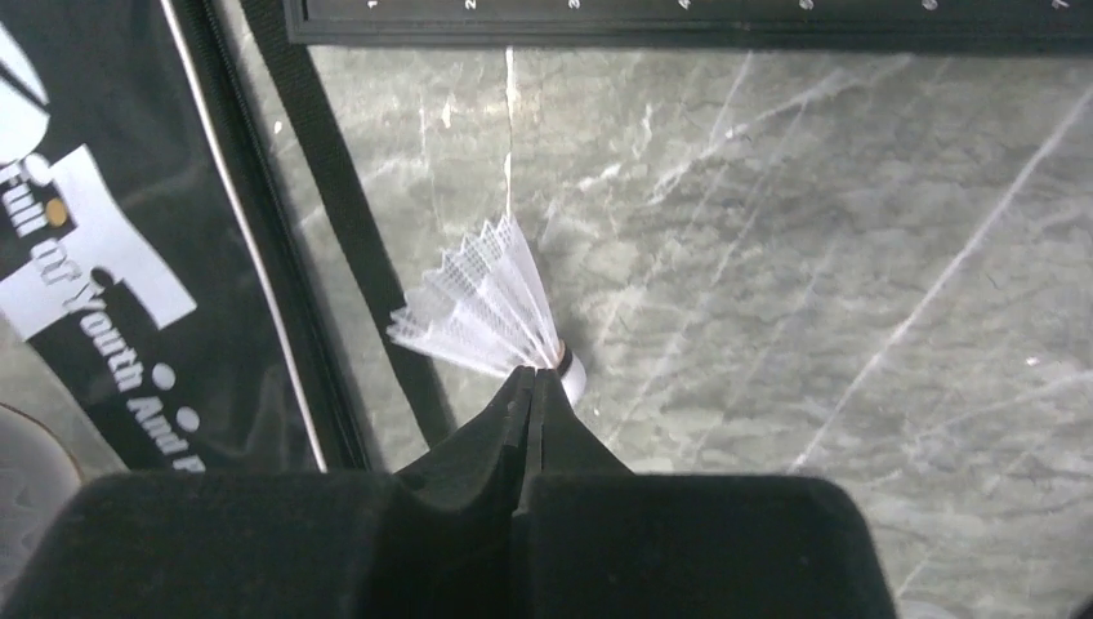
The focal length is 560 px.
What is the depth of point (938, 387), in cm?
22.6
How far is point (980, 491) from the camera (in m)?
0.238
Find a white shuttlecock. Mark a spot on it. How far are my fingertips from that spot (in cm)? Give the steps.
Where the fingertips would meet: pixel (534, 377), depth ≈ 14.9 cm
White shuttlecock: pixel (472, 321), depth ≈ 24.1 cm
Forward = object depth - fingertip depth = 24.1 - 14.9 = 9.2 cm
Right of the fingertips ≈ -3.1 cm
Down from the fingertips ≈ -1.2 cm
Distance = √(forward² + right² + down²) = √(9.2² + (-3.1)² + (-1.2)²) = 9.8 cm
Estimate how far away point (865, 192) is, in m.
0.206
